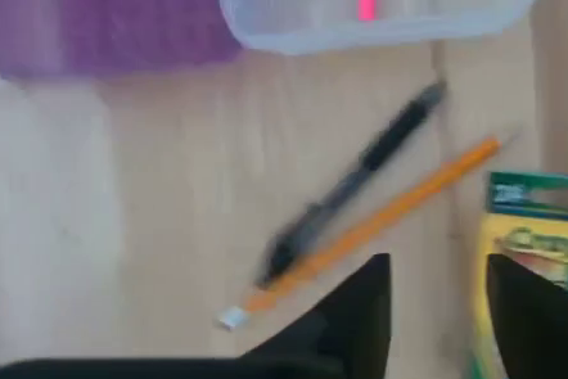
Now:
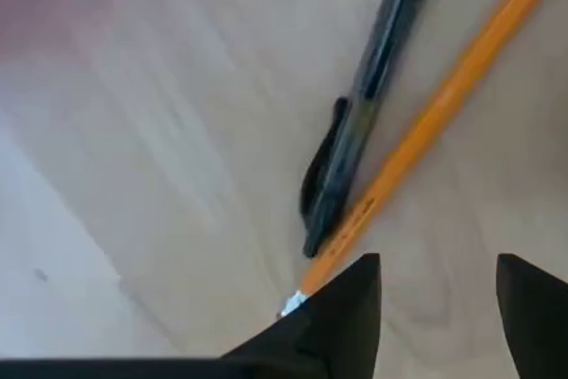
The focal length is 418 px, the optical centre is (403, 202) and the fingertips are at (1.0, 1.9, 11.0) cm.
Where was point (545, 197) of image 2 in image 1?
[405, 304]
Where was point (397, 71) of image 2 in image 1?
[350, 202]
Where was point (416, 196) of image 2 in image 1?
[336, 276]
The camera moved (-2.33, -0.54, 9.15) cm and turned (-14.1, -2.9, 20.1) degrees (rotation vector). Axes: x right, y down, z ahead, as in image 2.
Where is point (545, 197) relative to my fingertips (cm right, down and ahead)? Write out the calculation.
Match in image 1: (405, 304)
Lens distortion: small
Corrected for the turn = (405, 304) rotated by (14.1, 2.9, -20.1) degrees = (442, 191)
Disparity in x = 442 - 545 = -103 px
Pixels from centre = 442 - 403 = 39 px
Depth = (focal length * move right - pixels from centre * move ahead) / disparity = (418 * (-2.33) - 39 * 9.15) / (-103) = (-973.94 - 356.85) / (-103) = -1330.79 / (-103) = 12.9 cm
Right of the camera = (x - centre x) * depth / focal length = (545 - 403) * 12.9 / 418 = 4.4 cm
Down from the camera = (y - centre y) * depth / focal length = (197 - 202) * 12.9 / 418 = -0.2 cm
From the fingertips = (right, down, depth) - fingertips = (4.4, -0.2, 12.9) - (1.0, 1.9, 11.0) = (3.4, -2.1, 1.9) cm
Would closing now pinch that exact spot? no
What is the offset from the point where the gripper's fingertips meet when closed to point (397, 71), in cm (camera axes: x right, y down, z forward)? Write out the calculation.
Match in image 1: (350, 202)
Lens distortion: small
Corrected for the turn = (350, 202) rotated by (14.1, 2.9, -20.1) degrees = (355, 115)
Disparity in y = 115 - 71 = 44 px
Pixels from centre = 115 - 202 = -87 px
Depth = (focal length * move down - pixels from centre * move ahead) / disparity = (418 * (-0.54) - (-87) * 9.15) / 44 = (-225.72 - (-796.05)) / 44 = 570.33 / 44 = 13.0 cm
Right of the camera = (x - centre x) * depth / focal length = (397 - 403) * 13.0 / 418 = -0.2 cm
Down from the camera = (y - centre y) * depth / focal length = (71 - 202) * 13.0 / 418 = -4.1 cm
From the fingertips = (right, down, depth) - fingertips = (-0.2, -4.1, 13.0) - (1.0, 1.9, 11.0) = (-1.2, -6.0, 2.0) cm
Would closing now pinch that exact spot? no
